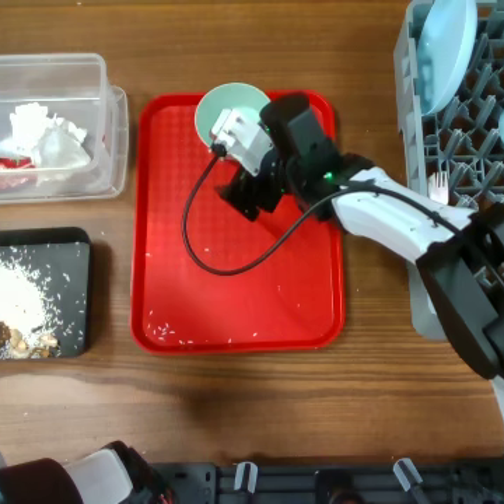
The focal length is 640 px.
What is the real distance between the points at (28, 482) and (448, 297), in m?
0.327
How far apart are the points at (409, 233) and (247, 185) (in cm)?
31.1
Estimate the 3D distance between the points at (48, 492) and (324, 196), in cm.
39.2
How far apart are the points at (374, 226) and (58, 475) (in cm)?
35.7
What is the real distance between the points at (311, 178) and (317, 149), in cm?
3.4
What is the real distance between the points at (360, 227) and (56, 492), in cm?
37.6
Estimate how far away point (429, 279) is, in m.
0.524
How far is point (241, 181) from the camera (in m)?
0.822
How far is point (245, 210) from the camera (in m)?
0.852
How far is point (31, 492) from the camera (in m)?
0.406
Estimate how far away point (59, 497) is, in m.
0.442
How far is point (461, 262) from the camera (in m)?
0.513
